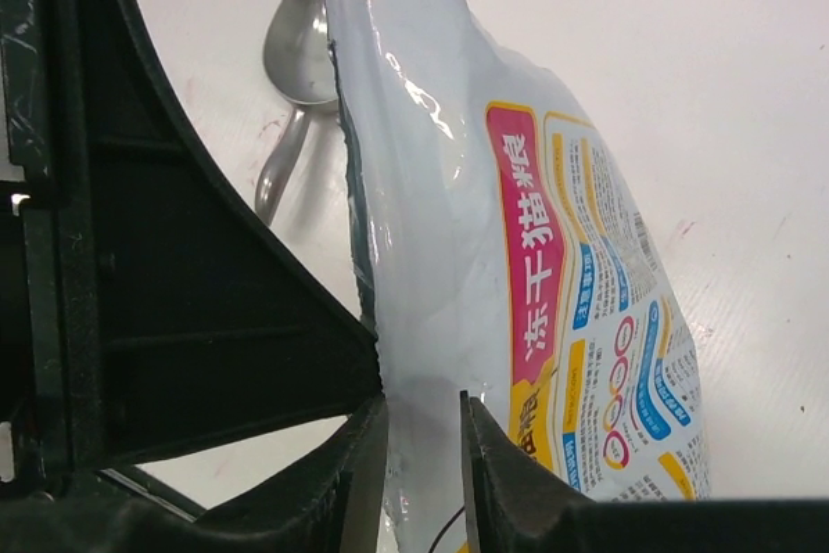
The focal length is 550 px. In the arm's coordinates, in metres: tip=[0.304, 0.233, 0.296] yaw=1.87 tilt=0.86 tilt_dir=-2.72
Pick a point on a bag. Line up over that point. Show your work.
Bag: at (521, 287)
Where the gripper would land: (429, 402)
Gap right in the image ≈ 0.027 m
Gap up in the image ≈ 0.034 m
Image right, in the arm's axes = (cos(yaw), sin(yaw)) = (cos(1.87), sin(1.87)) = (-0.295, 0.956)
Image up, in the arm's axes = (-sin(yaw), cos(yaw)) = (-0.956, -0.295)
Move = gap right × image right + gap up × image up = 0.027 × (-0.295, 0.956) + 0.034 × (-0.956, -0.295) = (-0.040, 0.016) m
New position = tip + move = (0.304, 0.233) + (-0.040, 0.016) = (0.264, 0.249) m
Distance to move = √((-0.040)² + 0.016²) = 0.043 m
Lined up already (within 0.02 m)? 0.043 ≥ 0.02, so no
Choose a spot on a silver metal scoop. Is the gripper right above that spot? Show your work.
Silver metal scoop: at (297, 63)
Where the gripper would land: (429, 402)
Gap right in the image ≈ -0.151 m
Gap up in the image ≈ 0.236 m
Image right, in the arm's axes = (cos(yaw), sin(yaw)) = (cos(1.87), sin(1.87)) = (-0.295, 0.956)
Image up, in the arm's axes = (-sin(yaw), cos(yaw)) = (-0.956, -0.295)
Move = gap right × image right + gap up × image up = -0.151 × (-0.295, 0.956) + 0.236 × (-0.956, -0.295) = (-0.181, -0.214) m
New position = tip + move = (0.304, 0.233) + (-0.181, -0.214) = (0.123, 0.019) m
Distance to move = √((-0.181)² + (-0.214)²) = 0.280 m
Lined up (within 0.02 m)? 0.280 ≥ 0.02, so no
